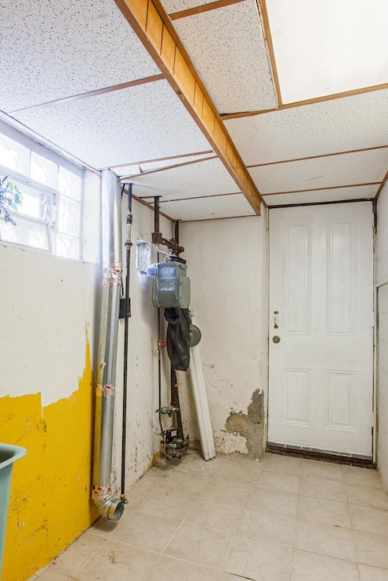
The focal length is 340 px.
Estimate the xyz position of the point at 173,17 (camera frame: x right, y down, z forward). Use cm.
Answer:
(-7, -88, 115)

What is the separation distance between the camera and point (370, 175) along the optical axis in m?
2.54

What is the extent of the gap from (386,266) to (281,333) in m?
1.06

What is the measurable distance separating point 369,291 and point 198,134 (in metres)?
2.20

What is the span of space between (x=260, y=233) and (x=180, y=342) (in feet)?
4.01

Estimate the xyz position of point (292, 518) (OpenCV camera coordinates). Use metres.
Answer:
(0.61, 1.43, 2.13)

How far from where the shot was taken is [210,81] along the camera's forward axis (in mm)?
1479

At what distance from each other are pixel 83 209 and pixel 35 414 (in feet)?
4.06

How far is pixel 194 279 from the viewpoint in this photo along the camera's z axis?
131 inches

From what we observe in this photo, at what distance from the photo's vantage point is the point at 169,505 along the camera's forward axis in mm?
2208

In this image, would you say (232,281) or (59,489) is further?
(232,281)

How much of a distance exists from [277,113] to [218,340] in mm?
2014

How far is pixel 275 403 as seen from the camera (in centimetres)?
324

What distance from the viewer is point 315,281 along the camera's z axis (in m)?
3.22

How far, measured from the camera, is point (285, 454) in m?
3.12

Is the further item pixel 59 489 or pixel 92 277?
pixel 92 277

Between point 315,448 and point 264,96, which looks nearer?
point 264,96

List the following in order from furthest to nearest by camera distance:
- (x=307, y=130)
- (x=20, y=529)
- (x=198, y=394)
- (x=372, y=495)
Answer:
(x=198, y=394)
(x=372, y=495)
(x=307, y=130)
(x=20, y=529)

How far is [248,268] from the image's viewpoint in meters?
3.16

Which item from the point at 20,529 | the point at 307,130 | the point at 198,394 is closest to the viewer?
the point at 20,529

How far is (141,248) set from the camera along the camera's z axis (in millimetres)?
2734

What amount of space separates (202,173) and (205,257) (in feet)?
4.03

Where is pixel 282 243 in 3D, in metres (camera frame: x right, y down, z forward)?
(0.84, -0.44, 3.33)
